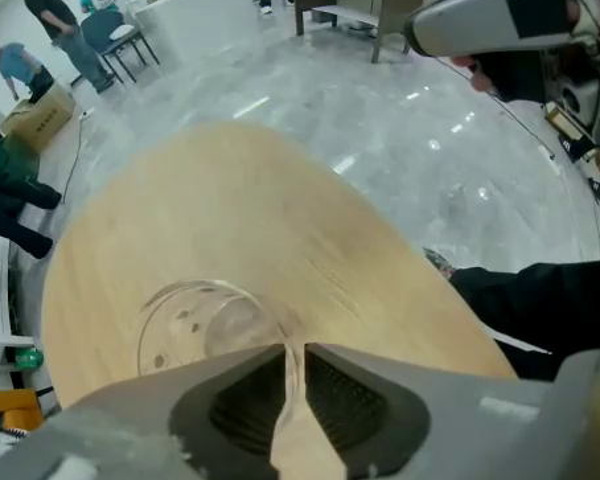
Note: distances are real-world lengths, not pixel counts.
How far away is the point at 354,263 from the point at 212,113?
1.120 metres

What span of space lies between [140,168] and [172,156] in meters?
0.052

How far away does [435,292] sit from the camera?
0.508 feet

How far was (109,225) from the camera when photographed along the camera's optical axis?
187 mm

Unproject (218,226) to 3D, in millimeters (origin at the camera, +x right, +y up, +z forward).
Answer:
(-77, 13, 180)

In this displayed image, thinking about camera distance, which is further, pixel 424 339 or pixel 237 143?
pixel 237 143

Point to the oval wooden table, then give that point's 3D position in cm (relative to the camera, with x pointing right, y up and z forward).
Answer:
[258,202], at (-4.0, 3.6, 18.7)

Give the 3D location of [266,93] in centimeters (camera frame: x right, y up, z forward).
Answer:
(-17.1, 78.1, 91.2)

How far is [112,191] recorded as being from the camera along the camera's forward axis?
0.674 feet

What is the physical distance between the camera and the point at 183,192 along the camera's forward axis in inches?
7.68

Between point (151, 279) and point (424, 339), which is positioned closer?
point (424, 339)

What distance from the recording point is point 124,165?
0.822 meters

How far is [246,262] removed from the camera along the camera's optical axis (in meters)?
0.168

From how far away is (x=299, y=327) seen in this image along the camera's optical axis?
0.151m

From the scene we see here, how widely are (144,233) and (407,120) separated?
1069mm

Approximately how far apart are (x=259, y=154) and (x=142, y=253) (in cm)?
16.6

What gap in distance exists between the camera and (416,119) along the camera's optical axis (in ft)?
2.633

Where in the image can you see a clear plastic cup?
(193, 321)

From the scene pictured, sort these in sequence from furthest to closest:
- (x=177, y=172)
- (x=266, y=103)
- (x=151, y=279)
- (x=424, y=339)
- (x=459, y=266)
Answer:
1. (x=266, y=103)
2. (x=459, y=266)
3. (x=177, y=172)
4. (x=151, y=279)
5. (x=424, y=339)
